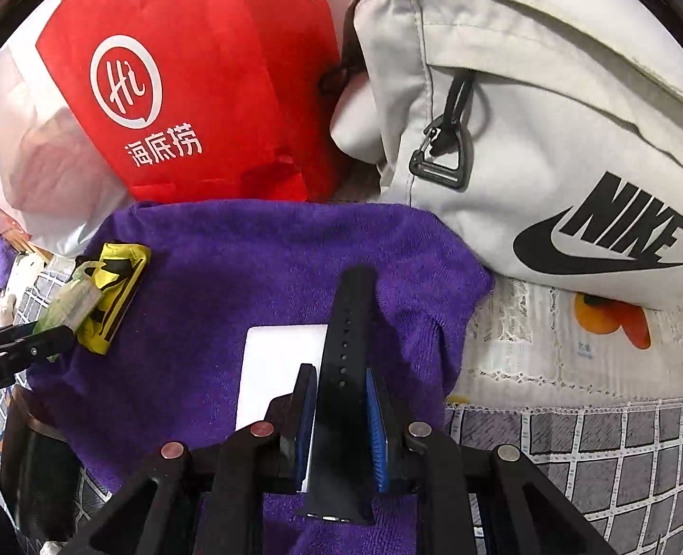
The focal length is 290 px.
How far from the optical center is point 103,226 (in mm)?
237

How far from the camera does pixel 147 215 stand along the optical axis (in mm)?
224

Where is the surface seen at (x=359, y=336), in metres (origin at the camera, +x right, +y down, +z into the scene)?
(0.007, 0.024, 0.121)

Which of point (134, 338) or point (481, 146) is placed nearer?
point (481, 146)

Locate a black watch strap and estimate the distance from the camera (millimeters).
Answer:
[347,337], 121 millimeters

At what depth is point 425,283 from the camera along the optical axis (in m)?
0.14

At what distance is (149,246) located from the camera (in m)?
0.23

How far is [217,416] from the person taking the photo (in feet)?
0.48

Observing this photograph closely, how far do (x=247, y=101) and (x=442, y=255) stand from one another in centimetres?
14.0

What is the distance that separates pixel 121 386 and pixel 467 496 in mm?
228

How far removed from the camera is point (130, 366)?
17.1 cm

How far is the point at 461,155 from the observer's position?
0.422ft

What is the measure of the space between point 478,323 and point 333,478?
12.0 centimetres

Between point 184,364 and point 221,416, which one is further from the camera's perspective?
point 184,364

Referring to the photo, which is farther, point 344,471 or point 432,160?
point 432,160

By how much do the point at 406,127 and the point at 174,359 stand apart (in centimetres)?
20.7

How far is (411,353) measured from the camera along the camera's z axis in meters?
0.12

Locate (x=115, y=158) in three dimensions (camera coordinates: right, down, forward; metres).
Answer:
(-0.216, -0.120, 0.203)
